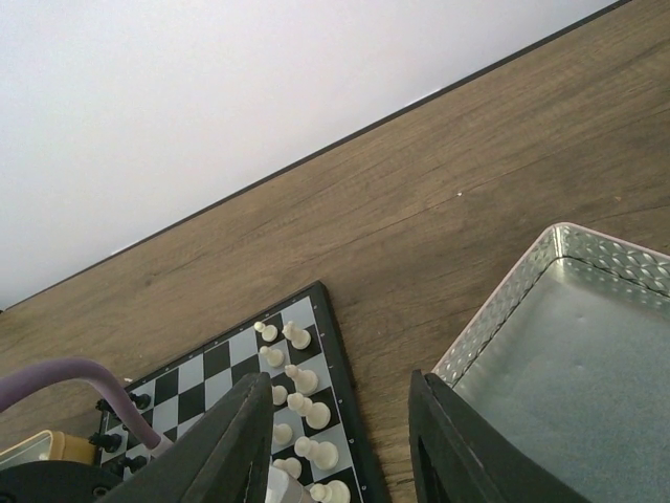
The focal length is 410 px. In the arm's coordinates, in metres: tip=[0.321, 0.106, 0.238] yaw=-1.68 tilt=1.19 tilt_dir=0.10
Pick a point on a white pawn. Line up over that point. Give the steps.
White pawn: at (306, 379)
Going straight down, the gripper lands: below the image
Error right in the image ≈ -0.129 m
Error up in the image ≈ 0.100 m
Image right, in the arm's axes = (cos(yaw), sin(yaw)) = (cos(-1.68), sin(-1.68)) = (-0.109, -0.994)
Image up, in the arm's axes = (-sin(yaw), cos(yaw)) = (0.994, -0.109)
Move = error right × image right + error up × image up = -0.129 × (-0.109, -0.994) + 0.100 × (0.994, -0.109) = (0.113, 0.117) m
Goal = tip + move = (0.321, 0.106) + (0.113, 0.117) = (0.434, 0.223) m
Distance to move = √(0.113² + 0.117²) = 0.163 m
Lined up before the move (within 0.02 m)? 0.163 ≥ 0.02, so no
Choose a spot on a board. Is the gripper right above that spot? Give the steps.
Board: at (190, 385)
Going straight down, the gripper lands: below the image
Error right in the image ≈ -0.268 m
Error up in the image ≈ 0.123 m
Image right, in the arm's axes = (cos(yaw), sin(yaw)) = (cos(-1.68), sin(-1.68)) = (-0.109, -0.994)
Image up, in the arm's axes = (-sin(yaw), cos(yaw)) = (0.994, -0.109)
Move = error right × image right + error up × image up = -0.268 × (-0.109, -0.994) + 0.123 × (0.994, -0.109) = (0.151, 0.253) m
Goal = tip + move = (0.321, 0.106) + (0.151, 0.253) = (0.472, 0.359) m
Distance to move = √(0.151² + 0.253²) = 0.295 m
Lined up (within 0.02 m)? 0.295 ≥ 0.02, so no
